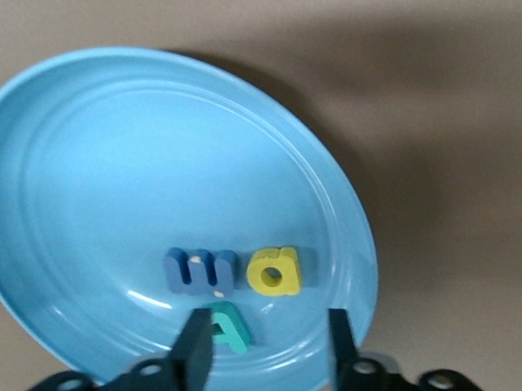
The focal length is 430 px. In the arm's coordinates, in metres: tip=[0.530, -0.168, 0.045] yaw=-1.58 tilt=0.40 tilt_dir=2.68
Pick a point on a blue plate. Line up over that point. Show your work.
Blue plate: pixel (112, 156)
Where the gripper would land: (287, 269)
Error right in the image ~ -0.084 m
Error up in the image ~ 0.049 m
Image right, in the arm's axes = (cos(yaw), sin(yaw)) = (cos(-1.58), sin(-1.58)) = (-0.009, -1.000)
Image up, in the arm's axes = (-sin(yaw), cos(yaw)) = (1.000, -0.009)
Move = error right * image right + error up * image up = -0.084 * (-0.009, -1.000) + 0.049 * (1.000, -0.009) = (0.050, 0.084) m
Goal = tip + move = (0.530, -0.168) + (0.050, 0.084) = (0.580, -0.084) m
Distance to move = sqrt(0.050**2 + 0.084**2) = 0.098 m
Already lined up (within 0.02 m)? 0.098 >= 0.02, so no
